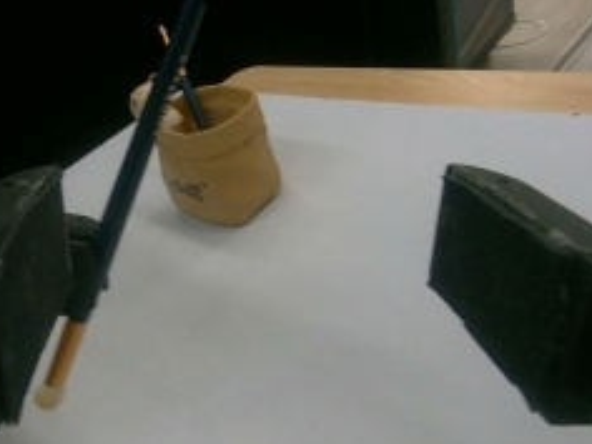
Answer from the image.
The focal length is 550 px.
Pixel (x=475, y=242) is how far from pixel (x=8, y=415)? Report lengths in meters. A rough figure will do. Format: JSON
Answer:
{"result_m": 0.08}
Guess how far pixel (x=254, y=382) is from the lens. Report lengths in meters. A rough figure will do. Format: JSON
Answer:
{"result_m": 0.27}
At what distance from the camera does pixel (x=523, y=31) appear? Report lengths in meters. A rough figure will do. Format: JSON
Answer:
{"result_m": 2.21}
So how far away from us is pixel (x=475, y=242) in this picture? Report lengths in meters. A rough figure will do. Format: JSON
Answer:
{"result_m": 0.10}
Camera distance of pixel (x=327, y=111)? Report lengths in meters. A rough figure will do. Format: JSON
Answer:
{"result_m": 0.48}
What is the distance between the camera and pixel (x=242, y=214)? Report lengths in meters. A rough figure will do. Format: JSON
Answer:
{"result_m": 0.37}
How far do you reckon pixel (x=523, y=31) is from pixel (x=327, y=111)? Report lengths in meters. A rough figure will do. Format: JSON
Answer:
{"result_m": 2.01}
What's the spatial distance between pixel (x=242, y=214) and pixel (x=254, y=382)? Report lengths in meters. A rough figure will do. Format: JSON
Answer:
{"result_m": 0.13}
